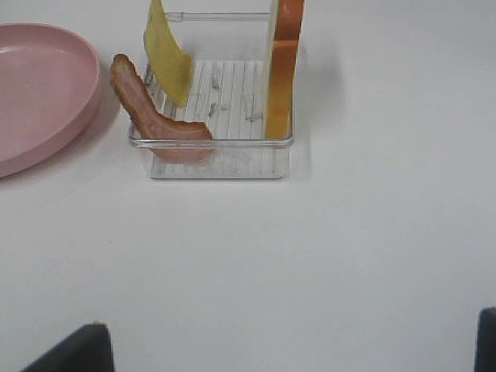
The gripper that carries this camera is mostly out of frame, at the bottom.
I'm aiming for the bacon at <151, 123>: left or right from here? left
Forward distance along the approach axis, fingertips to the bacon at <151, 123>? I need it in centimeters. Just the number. 34.9
